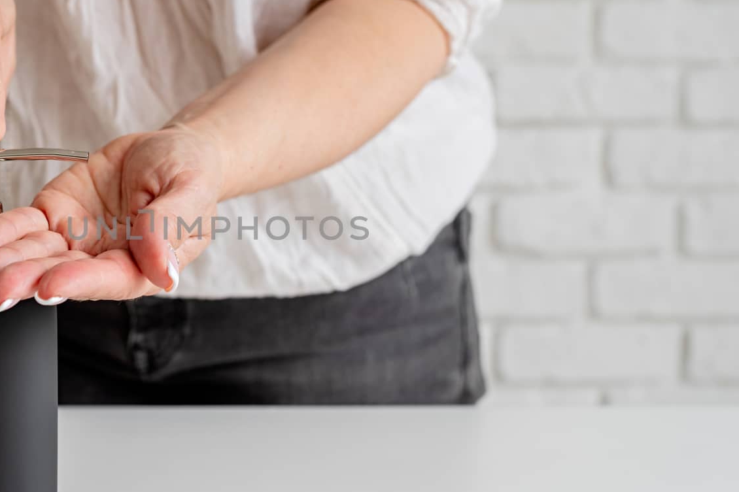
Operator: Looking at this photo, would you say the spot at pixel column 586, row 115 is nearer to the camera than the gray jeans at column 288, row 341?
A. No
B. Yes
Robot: A
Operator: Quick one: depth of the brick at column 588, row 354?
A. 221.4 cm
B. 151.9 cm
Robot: B
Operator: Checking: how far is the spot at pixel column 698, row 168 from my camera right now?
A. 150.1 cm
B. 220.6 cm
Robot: A
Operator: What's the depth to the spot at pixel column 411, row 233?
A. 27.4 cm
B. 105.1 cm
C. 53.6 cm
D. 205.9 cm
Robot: B
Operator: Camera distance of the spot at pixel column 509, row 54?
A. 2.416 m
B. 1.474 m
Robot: B
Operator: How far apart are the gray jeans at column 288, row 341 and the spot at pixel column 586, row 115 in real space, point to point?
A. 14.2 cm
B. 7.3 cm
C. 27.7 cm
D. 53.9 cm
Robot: D
